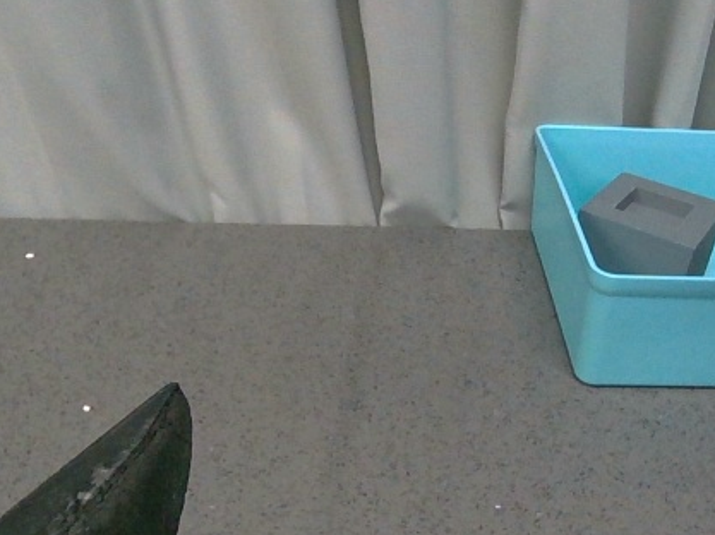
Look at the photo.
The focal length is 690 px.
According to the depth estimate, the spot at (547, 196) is 56.2 cm from the camera.
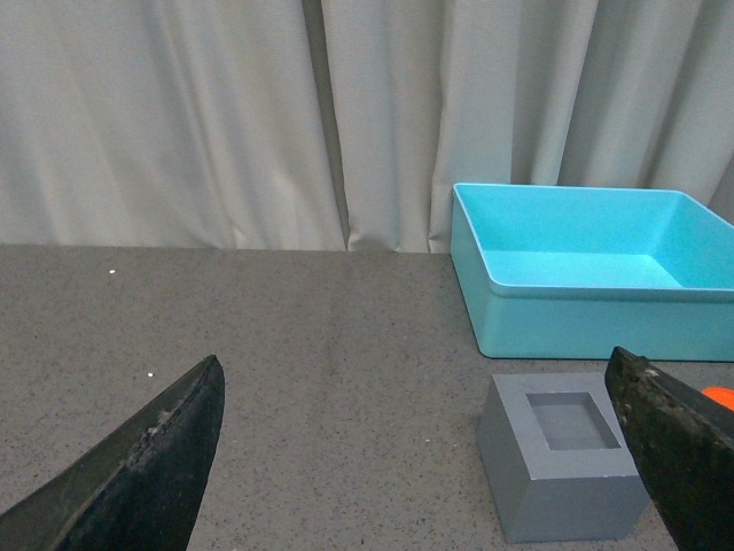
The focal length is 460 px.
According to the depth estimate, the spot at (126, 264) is 62.1 cm from the camera.
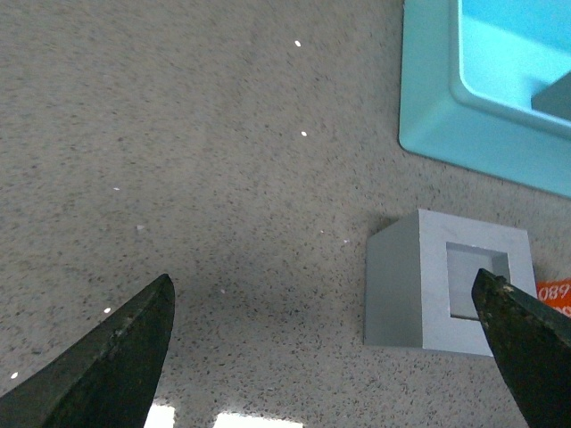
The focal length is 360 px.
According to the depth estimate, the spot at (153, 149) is 29.4 cm from the camera.
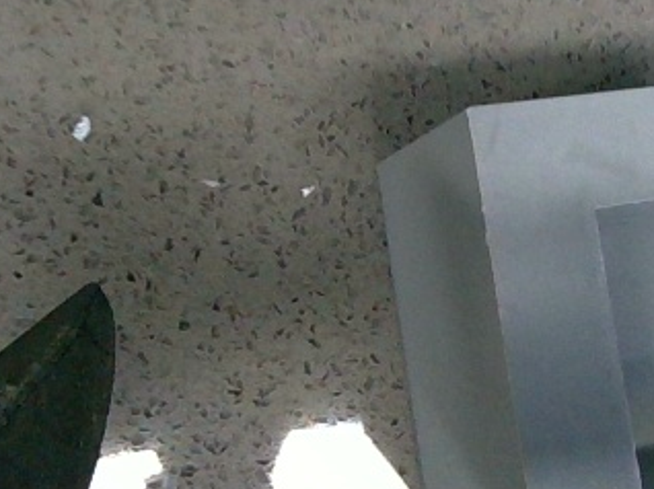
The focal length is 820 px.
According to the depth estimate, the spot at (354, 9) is 21.4 cm from the camera.
